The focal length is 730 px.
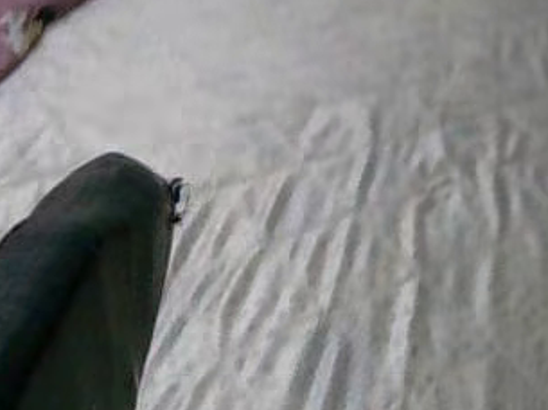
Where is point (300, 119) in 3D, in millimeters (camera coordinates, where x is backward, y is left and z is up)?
(-822, -31, 96)

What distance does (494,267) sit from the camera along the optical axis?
645 millimetres

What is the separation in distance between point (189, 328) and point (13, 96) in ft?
1.332

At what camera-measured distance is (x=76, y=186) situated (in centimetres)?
8.7

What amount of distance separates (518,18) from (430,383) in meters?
0.685

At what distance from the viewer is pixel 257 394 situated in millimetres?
539

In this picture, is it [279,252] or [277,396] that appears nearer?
[277,396]

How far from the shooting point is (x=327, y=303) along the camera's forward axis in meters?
0.608

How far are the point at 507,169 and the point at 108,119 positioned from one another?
0.433 m

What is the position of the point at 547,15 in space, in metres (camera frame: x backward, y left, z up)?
(-1.055, -0.411, 0.286)

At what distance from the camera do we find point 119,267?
82 mm

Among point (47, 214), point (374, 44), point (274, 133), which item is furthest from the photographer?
point (374, 44)

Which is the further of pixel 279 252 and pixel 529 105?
pixel 529 105

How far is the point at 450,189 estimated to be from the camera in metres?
0.729

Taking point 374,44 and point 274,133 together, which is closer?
point 274,133

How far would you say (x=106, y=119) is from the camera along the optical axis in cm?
81.4

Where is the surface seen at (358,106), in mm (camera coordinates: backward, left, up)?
(-846, -98, 114)

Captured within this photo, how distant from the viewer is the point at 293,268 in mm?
639

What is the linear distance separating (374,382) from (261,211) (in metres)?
0.214

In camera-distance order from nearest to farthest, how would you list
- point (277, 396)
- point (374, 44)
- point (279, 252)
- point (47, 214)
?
point (47, 214), point (277, 396), point (279, 252), point (374, 44)

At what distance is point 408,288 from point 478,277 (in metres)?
0.066

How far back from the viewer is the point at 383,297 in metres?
0.614

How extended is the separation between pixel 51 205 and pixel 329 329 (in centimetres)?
51.8
